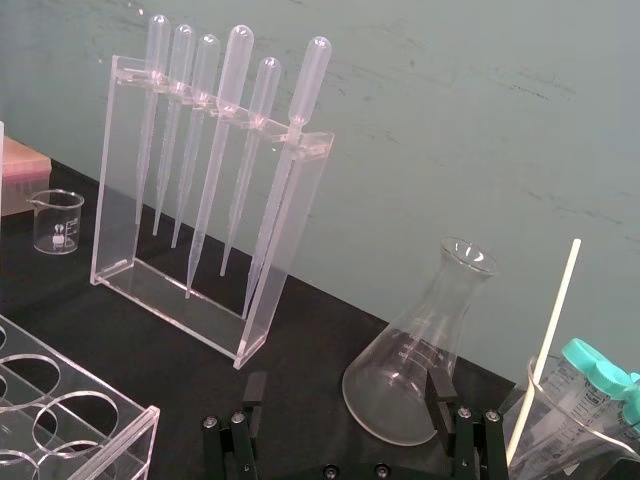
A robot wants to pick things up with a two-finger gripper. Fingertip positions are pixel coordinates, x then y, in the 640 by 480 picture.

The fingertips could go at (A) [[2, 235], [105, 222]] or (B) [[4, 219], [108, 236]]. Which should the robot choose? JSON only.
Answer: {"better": "A", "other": "blocked"}

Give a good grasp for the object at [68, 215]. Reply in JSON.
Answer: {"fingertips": [[26, 217], [90, 232]]}

